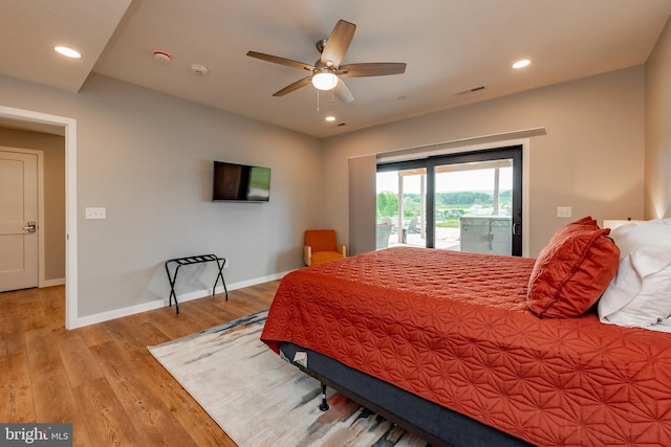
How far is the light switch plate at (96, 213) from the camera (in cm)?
305.3
